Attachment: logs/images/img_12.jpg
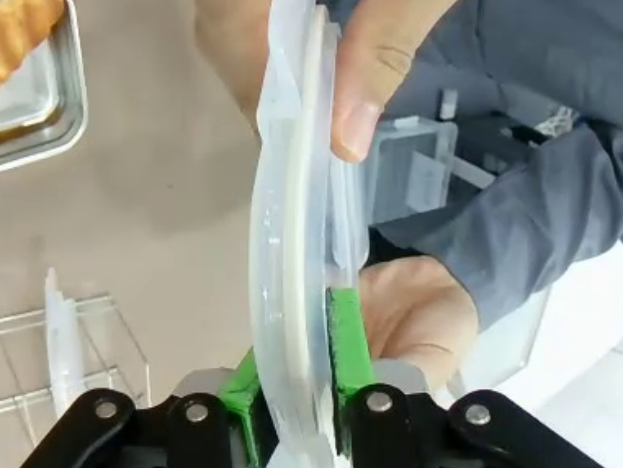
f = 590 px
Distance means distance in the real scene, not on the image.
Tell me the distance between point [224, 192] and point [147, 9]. I get 18.3 centimetres.
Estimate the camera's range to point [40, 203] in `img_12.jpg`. Depth: 44.9 centimetres.
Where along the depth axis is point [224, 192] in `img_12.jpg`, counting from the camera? The depth is 54.5 centimetres.
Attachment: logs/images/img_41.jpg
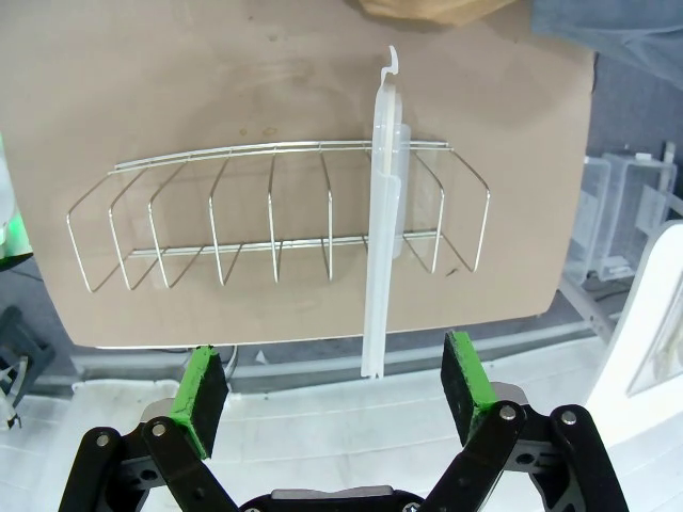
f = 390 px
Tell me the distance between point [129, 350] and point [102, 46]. Best guess: 170.6 centimetres.
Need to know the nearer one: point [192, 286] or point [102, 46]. Point [102, 46] is in front.
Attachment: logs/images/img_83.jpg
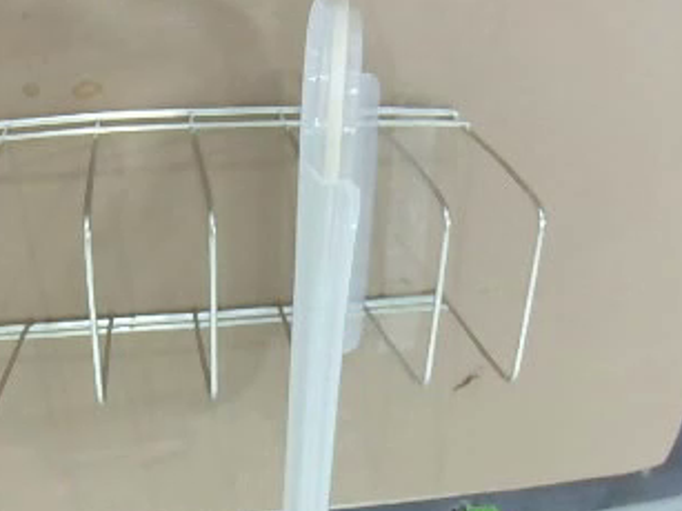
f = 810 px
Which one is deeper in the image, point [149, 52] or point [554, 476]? Point [554, 476].
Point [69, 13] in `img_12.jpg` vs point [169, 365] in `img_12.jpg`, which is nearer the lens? Point [69, 13] in `img_12.jpg`, by the look of it.
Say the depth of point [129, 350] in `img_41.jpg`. The depth is 162.3 centimetres.
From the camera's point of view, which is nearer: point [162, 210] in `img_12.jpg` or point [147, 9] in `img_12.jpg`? Point [147, 9] in `img_12.jpg`, it seems.
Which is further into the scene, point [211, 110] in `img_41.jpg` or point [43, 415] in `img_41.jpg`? That would be point [43, 415] in `img_41.jpg`.
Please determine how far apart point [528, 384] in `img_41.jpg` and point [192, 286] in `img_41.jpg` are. My estimate is 164.8 centimetres.
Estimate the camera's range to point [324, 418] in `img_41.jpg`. 149.9 centimetres or so.
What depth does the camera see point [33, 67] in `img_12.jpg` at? That's 40.2 centimetres.
